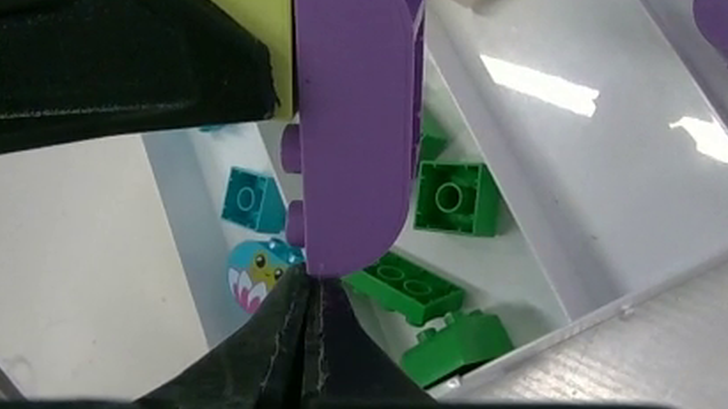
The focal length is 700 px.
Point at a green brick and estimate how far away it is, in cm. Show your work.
Location: (472, 340)
Edge pixels: (444, 327), (464, 370)
Span in the image = √((464 − 444)² + (370 − 327)²) = 47 px
Real span ≈ 1.9 cm
Depth = focal length × real span / span in the image = 700 × 1.9 / 47 = 28.3 cm
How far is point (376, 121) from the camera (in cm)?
11.3
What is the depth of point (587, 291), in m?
0.28
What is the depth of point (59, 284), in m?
0.55
